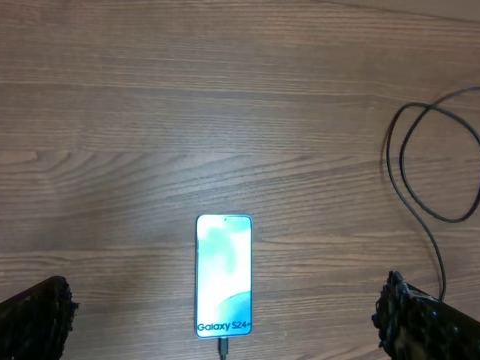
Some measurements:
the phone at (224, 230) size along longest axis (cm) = 15.7
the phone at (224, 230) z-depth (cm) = 43.9
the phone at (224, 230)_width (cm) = 7.5
